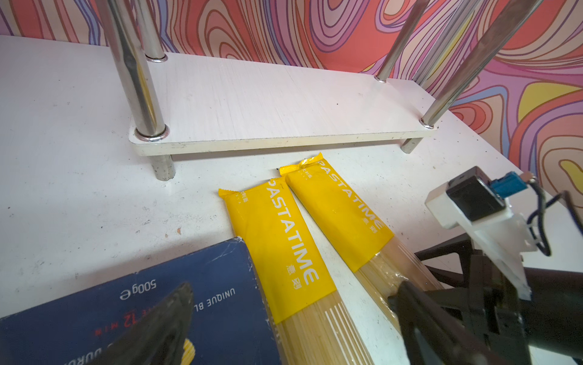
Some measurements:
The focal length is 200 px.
how far from the dark blue rigatoni carton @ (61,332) are the gripper tips right now
(in cm)
Answer: That's about 12.8 centimeters.
